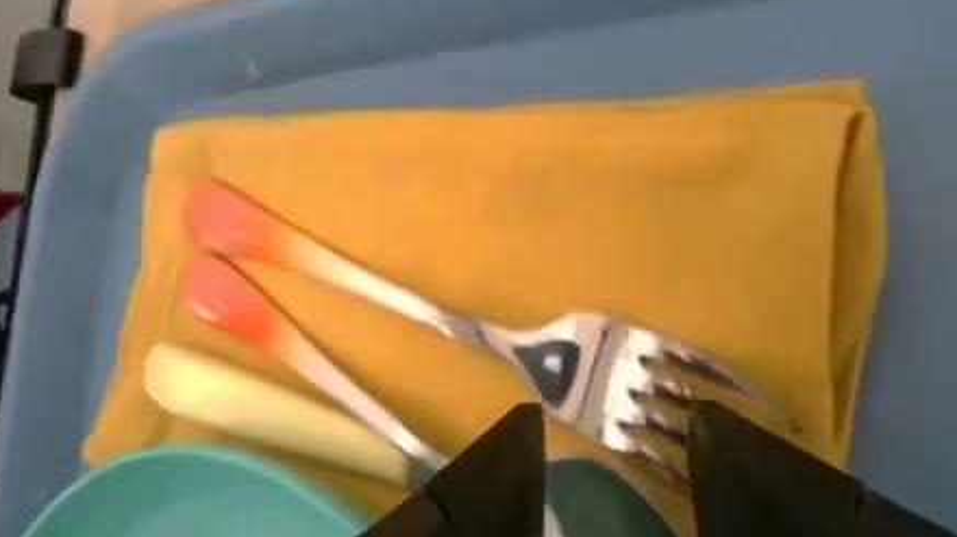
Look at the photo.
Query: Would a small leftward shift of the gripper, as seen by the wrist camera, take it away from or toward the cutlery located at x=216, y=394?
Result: toward
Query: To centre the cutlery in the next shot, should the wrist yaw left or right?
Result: left
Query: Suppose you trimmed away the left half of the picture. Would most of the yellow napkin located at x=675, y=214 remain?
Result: yes
